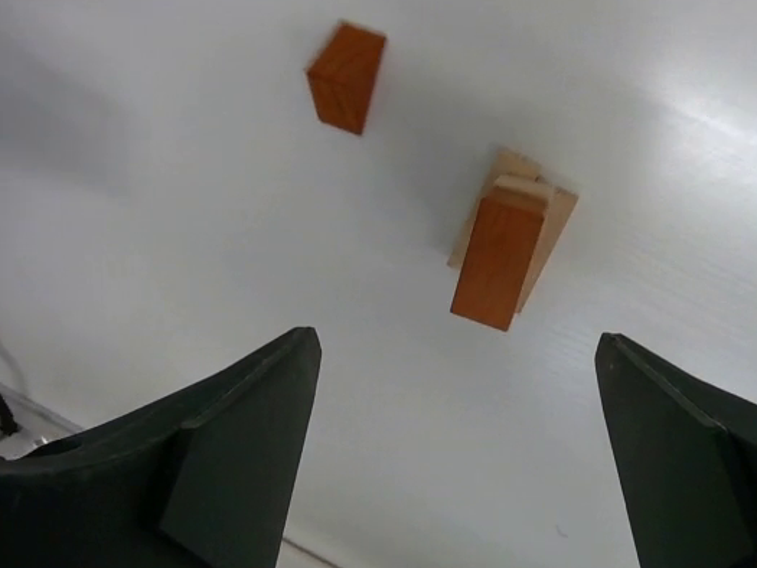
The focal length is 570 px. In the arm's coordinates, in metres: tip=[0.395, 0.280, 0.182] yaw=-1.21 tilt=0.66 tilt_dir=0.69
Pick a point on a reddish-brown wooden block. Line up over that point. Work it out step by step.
Reddish-brown wooden block: pixel (342, 74)
Where the gripper would land: (518, 252)
Offset right in the picture ≈ -0.102 m
Offset up in the picture ≈ 0.083 m
Picture right, in the arm's axes = (cos(yaw), sin(yaw)) = (cos(-1.21), sin(-1.21)) = (0.353, -0.936)
Picture up, in the arm's axes = (-sin(yaw), cos(yaw)) = (0.936, 0.353)
Move = offset right × picture right + offset up × picture up = -0.102 × (0.353, -0.936) + 0.083 × (0.936, 0.353) = (0.042, 0.125) m
Goal = tip + move = (0.395, 0.280) + (0.042, 0.125) = (0.437, 0.405) m
Length of the move = √(0.042² + 0.125²) = 0.132 m
Already lined up (within 0.02 m)? 0.132 ≥ 0.02, so no
